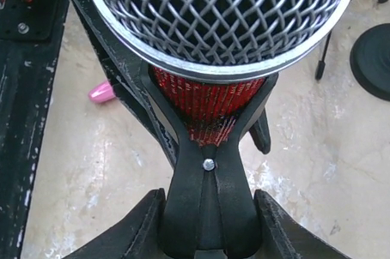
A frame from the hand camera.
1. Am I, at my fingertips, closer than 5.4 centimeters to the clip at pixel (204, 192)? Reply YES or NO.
YES
